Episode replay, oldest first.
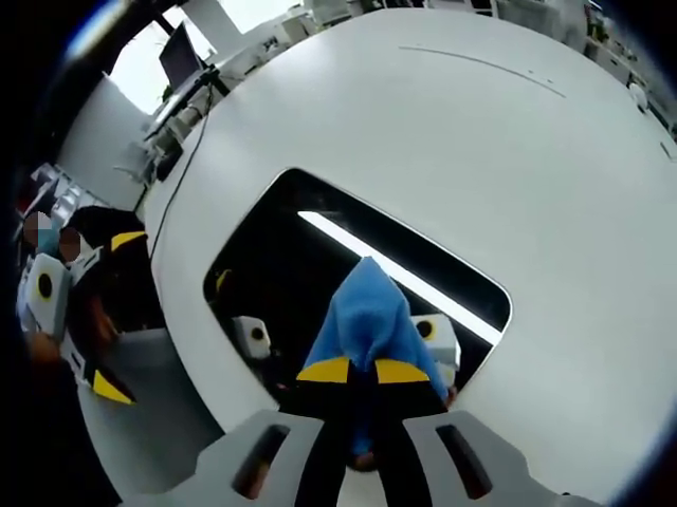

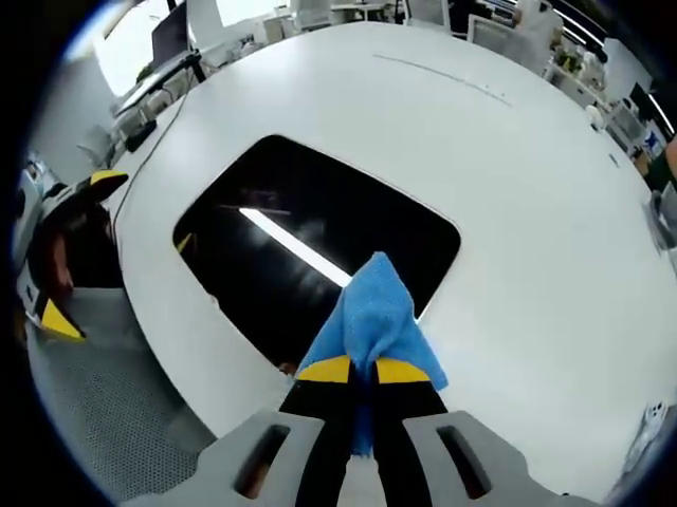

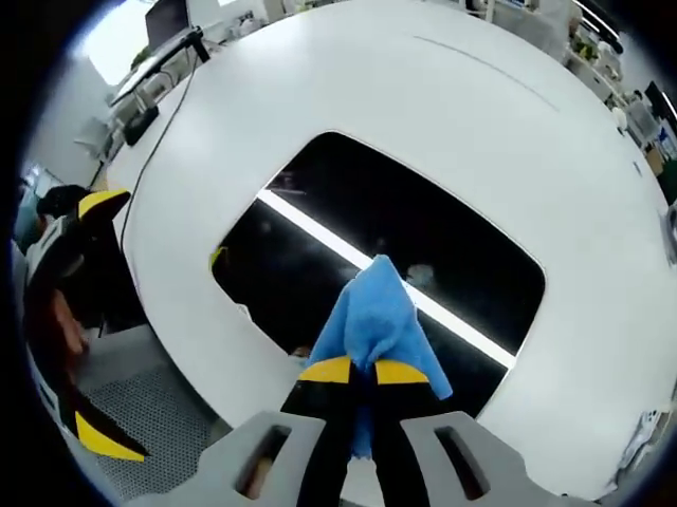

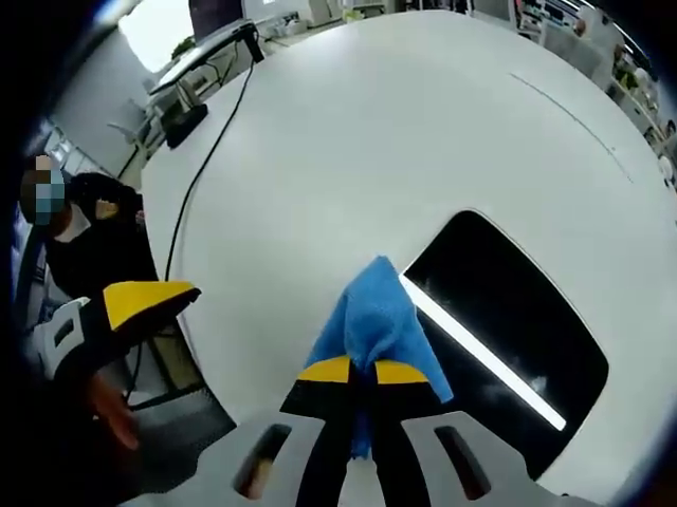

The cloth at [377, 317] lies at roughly 103 mm from the camera.
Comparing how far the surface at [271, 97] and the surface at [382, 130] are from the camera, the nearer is the surface at [382, 130].
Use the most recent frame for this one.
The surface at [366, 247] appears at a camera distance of 153 mm.
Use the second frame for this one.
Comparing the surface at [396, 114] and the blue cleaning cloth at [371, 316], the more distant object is the surface at [396, 114].
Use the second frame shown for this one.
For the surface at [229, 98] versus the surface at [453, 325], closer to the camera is the surface at [453, 325].
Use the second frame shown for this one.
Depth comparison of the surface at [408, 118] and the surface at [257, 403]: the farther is the surface at [408, 118].
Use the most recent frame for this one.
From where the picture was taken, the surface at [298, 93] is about 233 mm away.
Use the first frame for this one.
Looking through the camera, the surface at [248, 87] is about 397 mm away.
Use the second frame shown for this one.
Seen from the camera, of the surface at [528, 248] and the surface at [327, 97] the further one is the surface at [327, 97].
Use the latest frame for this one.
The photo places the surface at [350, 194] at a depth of 168 mm.
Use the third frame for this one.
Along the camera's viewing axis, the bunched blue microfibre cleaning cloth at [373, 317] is 103 mm out.
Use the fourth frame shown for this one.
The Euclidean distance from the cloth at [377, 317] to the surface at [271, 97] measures 319 mm.
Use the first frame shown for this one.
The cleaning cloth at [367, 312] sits 106 mm from the camera.
